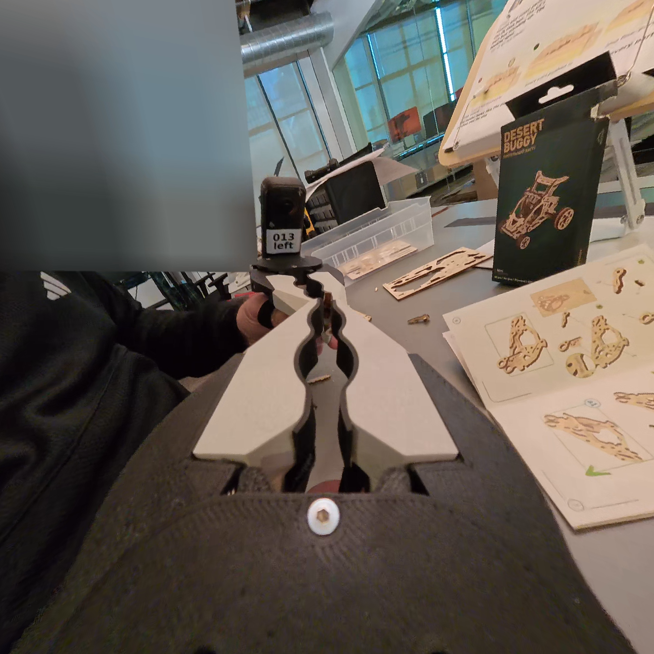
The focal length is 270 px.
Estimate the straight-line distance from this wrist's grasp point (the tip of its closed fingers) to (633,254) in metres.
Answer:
0.262

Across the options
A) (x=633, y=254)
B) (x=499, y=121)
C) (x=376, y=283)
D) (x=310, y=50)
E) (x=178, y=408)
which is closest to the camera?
(x=178, y=408)

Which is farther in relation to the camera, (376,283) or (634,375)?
(376,283)

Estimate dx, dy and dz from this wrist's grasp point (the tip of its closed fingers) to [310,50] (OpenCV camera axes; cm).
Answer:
(-26.9, -437.9, 420.9)

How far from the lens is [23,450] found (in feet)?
0.538

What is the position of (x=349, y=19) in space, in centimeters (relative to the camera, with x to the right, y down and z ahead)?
(30.2, -404.2, 360.8)

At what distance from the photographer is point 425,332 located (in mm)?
349

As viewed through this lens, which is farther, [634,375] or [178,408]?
[634,375]

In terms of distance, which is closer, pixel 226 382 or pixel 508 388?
pixel 226 382

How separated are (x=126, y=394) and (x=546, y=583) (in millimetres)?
285

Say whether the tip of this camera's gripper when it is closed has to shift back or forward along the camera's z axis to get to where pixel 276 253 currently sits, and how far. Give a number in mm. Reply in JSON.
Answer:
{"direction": "forward", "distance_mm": 168}

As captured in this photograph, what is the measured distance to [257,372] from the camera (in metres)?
0.087

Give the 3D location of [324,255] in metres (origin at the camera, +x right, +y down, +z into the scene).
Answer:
(-0.005, -0.150, 0.574)

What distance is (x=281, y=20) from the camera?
152.56 inches

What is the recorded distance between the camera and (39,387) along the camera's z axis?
19.1 centimetres

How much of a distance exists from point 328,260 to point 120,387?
43.4 centimetres

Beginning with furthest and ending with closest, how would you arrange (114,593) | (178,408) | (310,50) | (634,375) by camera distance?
(310,50)
(634,375)
(178,408)
(114,593)

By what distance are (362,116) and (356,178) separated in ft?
17.395

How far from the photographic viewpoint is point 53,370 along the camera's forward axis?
0.205 metres

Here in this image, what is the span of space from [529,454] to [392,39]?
21.920ft

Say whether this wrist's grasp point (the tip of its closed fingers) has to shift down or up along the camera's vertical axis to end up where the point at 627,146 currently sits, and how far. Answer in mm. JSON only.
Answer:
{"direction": "up", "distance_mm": 174}

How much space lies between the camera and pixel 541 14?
34.7 cm

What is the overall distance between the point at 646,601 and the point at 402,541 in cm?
16.4

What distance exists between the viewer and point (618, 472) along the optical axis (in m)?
0.155

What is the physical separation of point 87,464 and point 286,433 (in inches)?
7.86

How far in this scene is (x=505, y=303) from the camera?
0.240 meters

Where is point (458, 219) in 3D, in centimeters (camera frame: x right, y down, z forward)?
(34.7, -28.4, 72.6)
